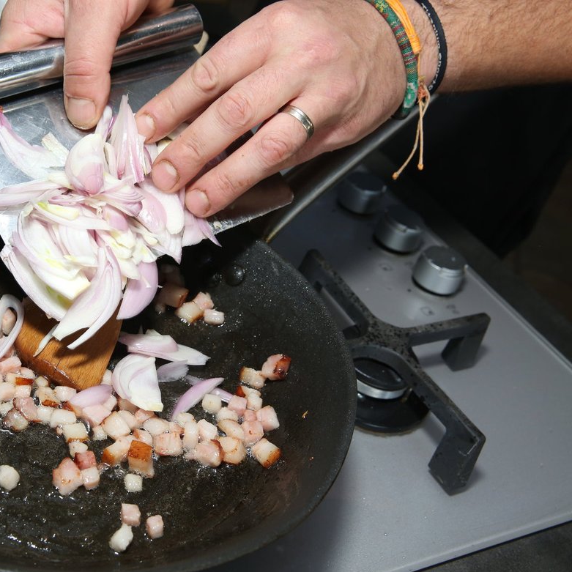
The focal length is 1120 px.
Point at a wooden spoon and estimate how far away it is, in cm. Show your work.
Pixel: (59, 353)
Edge pixels: (17, 335), (107, 364)
Apparent size = √((107 − 17)² + (364 − 335)²) = 95 px
Physical size ≈ 5.6 cm
Depth = focal length × physical size / apparent size = 1120 × 5.6 / 95 = 66.0 cm
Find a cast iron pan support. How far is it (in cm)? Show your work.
Pixel: (409, 368)
Edge pixels: (314, 250), (480, 452)
Apparent size = √((480 − 314)² + (452 − 250)²) = 261 px
Physical size ≈ 17.1 cm
Depth = focal length × physical size / apparent size = 1120 × 17.1 / 261 = 73.4 cm
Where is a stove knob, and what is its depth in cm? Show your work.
Pixel: (439, 271)
Edge pixels: (413, 268), (463, 272)
Apparent size = √((463 − 413)² + (272 − 268)²) = 50 px
Physical size ≈ 3.8 cm
Depth = focal length × physical size / apparent size = 1120 × 3.8 / 50 = 85.1 cm
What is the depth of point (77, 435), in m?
0.646
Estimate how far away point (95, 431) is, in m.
0.657
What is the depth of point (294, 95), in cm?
62.2
